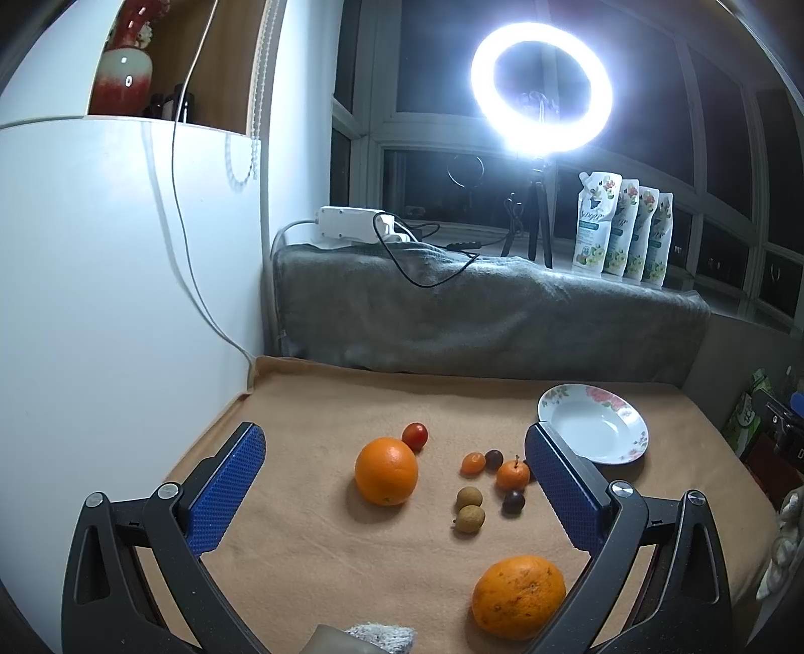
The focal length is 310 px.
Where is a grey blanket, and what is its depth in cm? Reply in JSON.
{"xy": [512, 319], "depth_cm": 42.3}
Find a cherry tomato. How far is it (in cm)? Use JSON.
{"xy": [414, 436], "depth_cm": 35.1}
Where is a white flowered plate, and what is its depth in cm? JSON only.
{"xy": [604, 430], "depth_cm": 36.2}
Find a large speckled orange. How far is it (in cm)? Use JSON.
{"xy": [512, 582], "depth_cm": 15.4}
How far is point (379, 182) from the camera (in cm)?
107.7
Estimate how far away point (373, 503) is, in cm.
27.9
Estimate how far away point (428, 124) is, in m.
0.953
